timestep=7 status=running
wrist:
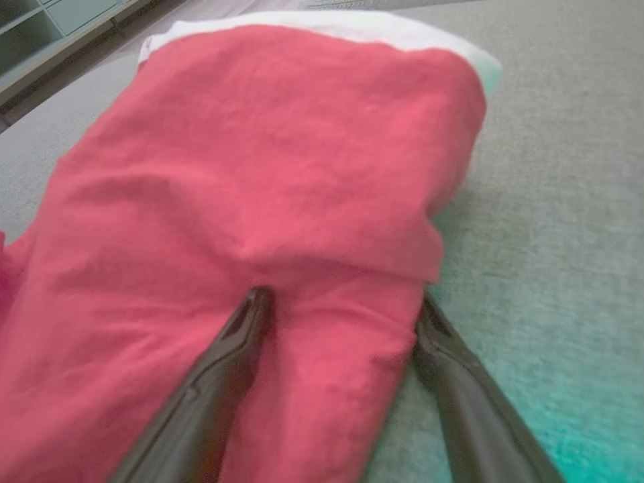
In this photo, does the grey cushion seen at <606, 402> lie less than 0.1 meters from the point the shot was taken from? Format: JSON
{"result": true}
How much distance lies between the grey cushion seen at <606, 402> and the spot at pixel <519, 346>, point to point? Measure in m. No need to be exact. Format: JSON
{"result_m": 0.02}
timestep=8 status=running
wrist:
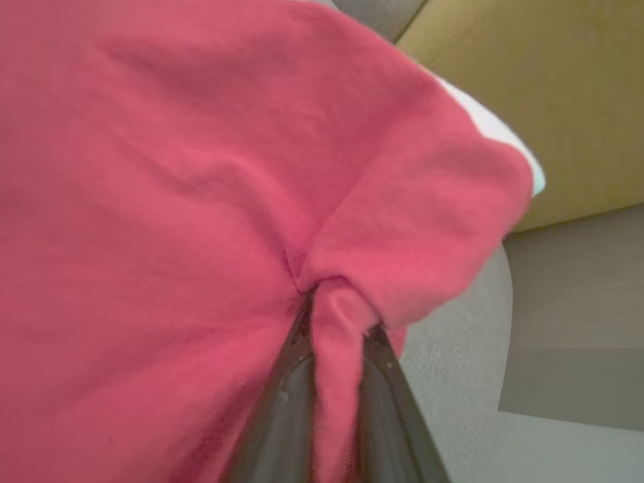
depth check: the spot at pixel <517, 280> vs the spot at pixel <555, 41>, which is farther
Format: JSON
{"result": "spot at pixel <517, 280>"}
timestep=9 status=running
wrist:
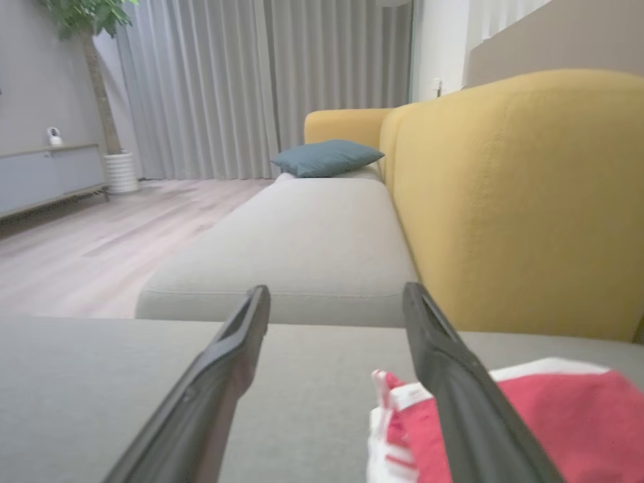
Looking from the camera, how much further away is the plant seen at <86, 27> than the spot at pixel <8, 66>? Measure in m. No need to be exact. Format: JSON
{"result_m": 0.45}
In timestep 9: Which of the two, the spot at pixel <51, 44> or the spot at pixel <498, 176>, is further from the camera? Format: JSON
{"result": "spot at pixel <51, 44>"}
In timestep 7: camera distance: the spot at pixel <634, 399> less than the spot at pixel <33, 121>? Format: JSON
{"result": true}
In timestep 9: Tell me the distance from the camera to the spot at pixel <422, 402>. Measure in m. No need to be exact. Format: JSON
{"result_m": 0.20}
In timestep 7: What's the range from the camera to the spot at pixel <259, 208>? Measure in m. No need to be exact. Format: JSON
{"result_m": 0.09}
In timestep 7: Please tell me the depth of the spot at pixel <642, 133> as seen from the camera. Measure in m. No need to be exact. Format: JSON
{"result_m": 0.11}
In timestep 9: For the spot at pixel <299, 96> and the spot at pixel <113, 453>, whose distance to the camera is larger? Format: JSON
{"result": "spot at pixel <299, 96>"}
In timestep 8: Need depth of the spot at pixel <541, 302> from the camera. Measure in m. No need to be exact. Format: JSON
{"result_m": 0.40}
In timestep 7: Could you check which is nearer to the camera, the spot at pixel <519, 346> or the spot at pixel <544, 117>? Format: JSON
{"result": "spot at pixel <519, 346>"}
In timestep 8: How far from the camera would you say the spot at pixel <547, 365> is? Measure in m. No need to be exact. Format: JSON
{"result_m": 0.38}
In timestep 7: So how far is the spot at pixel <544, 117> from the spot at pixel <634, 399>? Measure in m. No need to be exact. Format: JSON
{"result_m": 0.10}
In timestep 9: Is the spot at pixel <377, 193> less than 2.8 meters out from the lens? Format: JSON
{"result": true}
